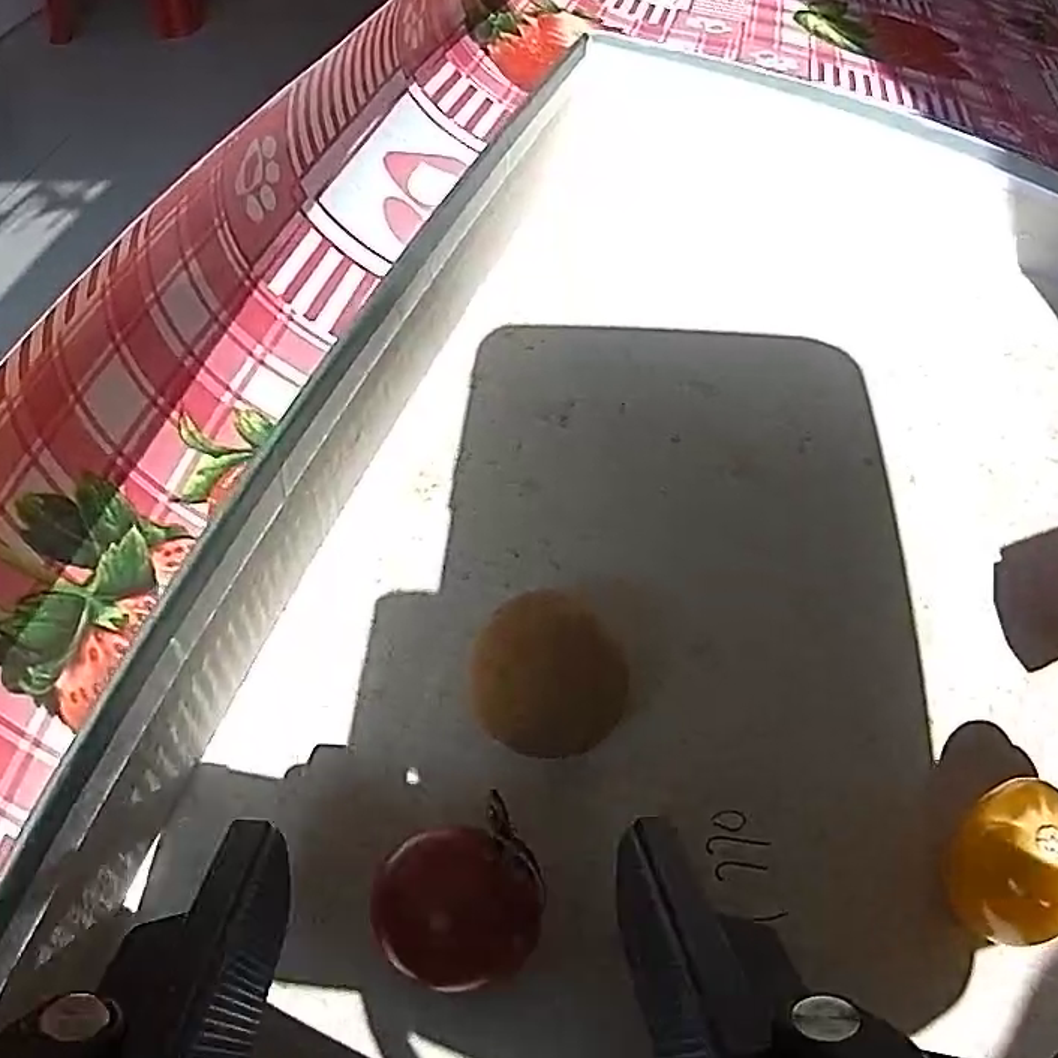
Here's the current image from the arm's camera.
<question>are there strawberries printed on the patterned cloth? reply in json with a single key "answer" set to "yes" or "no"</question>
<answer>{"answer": "yes"}</answer>
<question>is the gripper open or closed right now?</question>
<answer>open</answer>
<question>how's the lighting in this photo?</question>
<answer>harsh sunlight with dark shadows</answer>
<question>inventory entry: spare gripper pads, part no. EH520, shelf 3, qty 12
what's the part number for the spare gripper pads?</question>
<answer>EH520</answer>
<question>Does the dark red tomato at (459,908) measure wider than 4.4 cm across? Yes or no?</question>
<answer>no</answer>
